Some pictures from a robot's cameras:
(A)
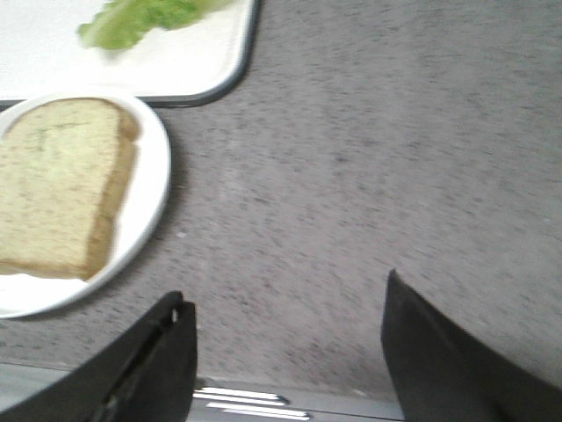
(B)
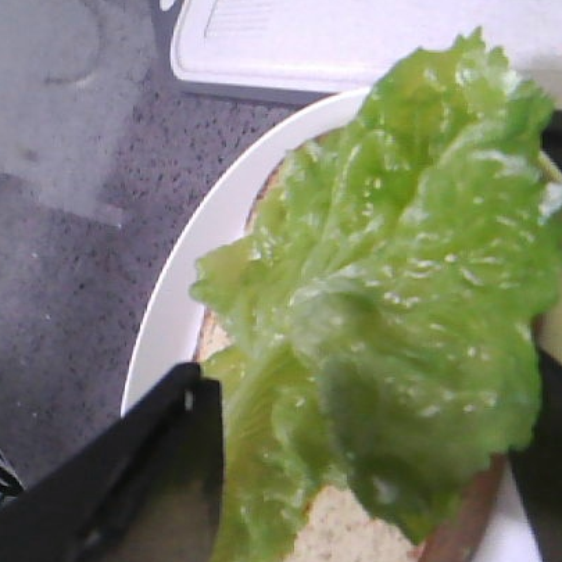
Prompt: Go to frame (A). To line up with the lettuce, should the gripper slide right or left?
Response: Left.

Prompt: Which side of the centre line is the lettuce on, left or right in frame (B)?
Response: Right.

